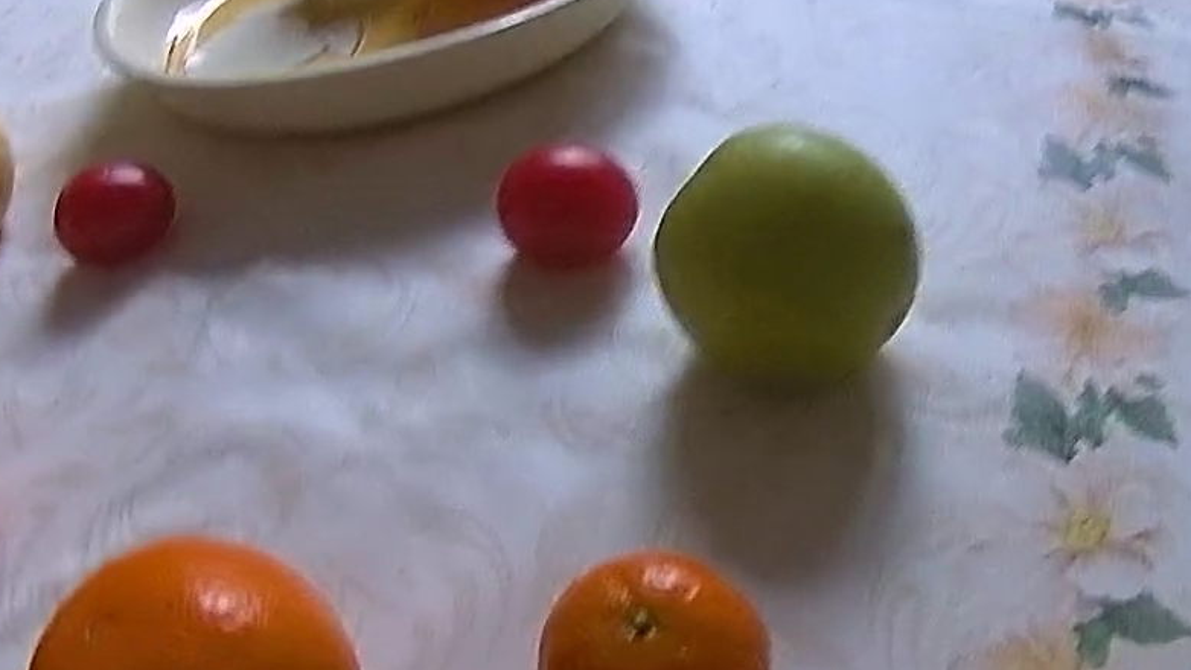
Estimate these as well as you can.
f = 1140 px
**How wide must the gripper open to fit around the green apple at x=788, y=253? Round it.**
5 cm.

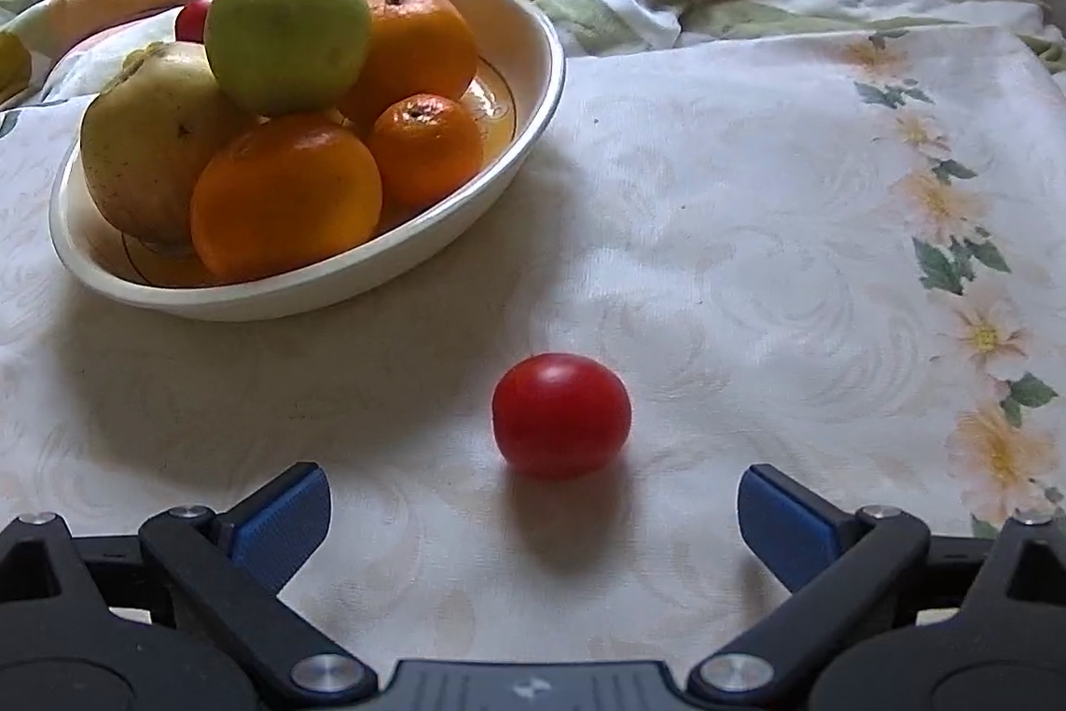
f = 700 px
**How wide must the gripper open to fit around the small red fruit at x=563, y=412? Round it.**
3 cm.

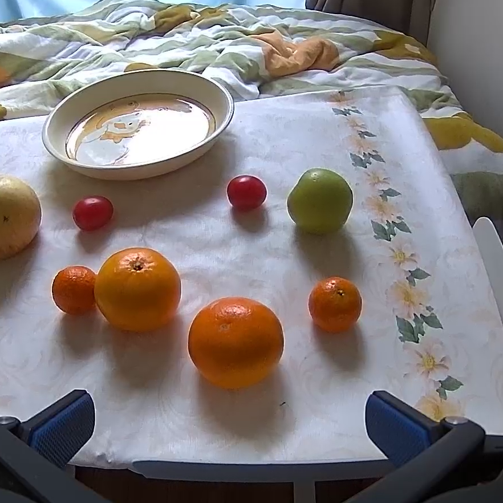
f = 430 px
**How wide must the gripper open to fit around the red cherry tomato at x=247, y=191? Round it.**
3 cm.

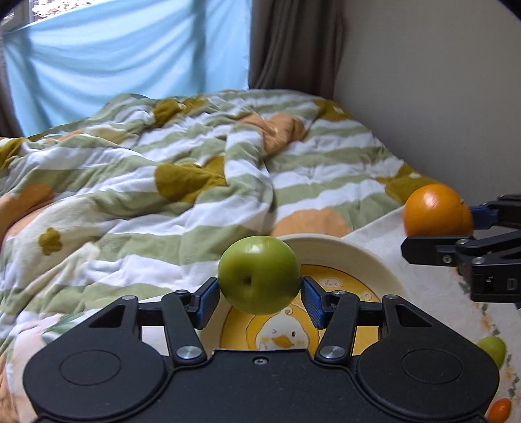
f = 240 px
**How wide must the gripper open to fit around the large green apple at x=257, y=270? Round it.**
5 cm.

